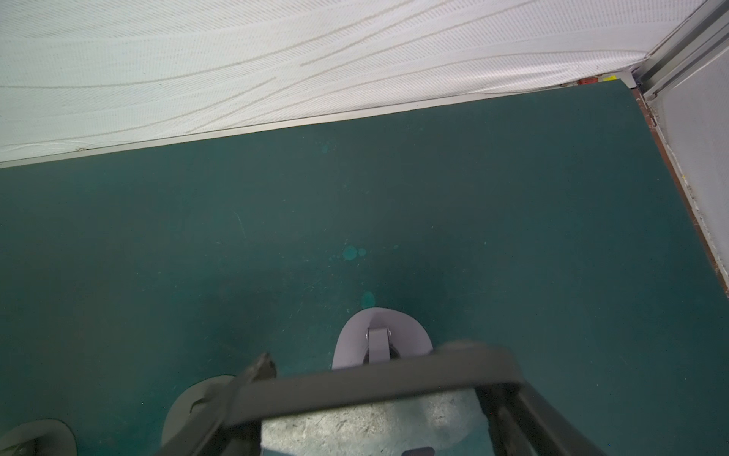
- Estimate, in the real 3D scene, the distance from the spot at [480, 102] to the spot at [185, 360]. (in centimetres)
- ~36.5cm
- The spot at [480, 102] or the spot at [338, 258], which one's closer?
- the spot at [338, 258]
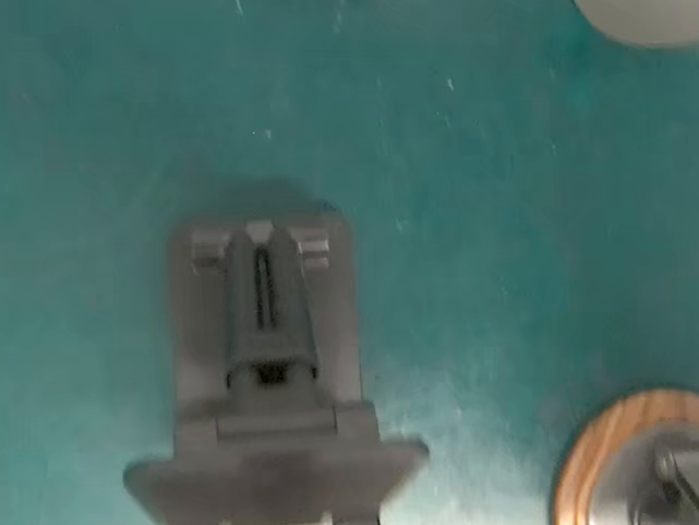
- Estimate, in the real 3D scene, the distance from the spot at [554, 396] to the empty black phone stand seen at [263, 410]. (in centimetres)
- ~15.8cm
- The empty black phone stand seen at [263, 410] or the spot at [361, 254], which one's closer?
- the empty black phone stand seen at [263, 410]
